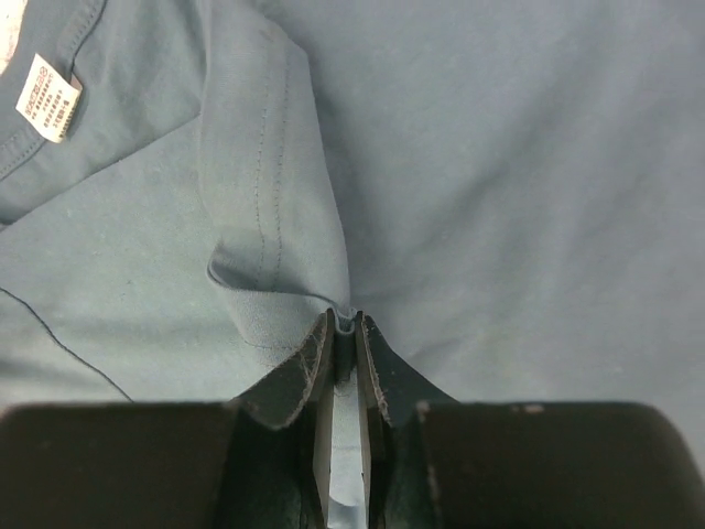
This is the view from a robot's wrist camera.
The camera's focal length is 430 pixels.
[request] how far away is the white label located at (x=51, y=98) from the camera in this shot
(Unit: cm) Roughly is fine.
[reply] 17 cm
[request] how far away is the point at (x=431, y=130) from the camera in this shot
(Unit: cm) Roughly is fine.
[reply] 16 cm
[request] how far away is the point at (x=458, y=432) from the camera in this shot
(Unit: cm) Roughly is fine.
[reply] 4 cm
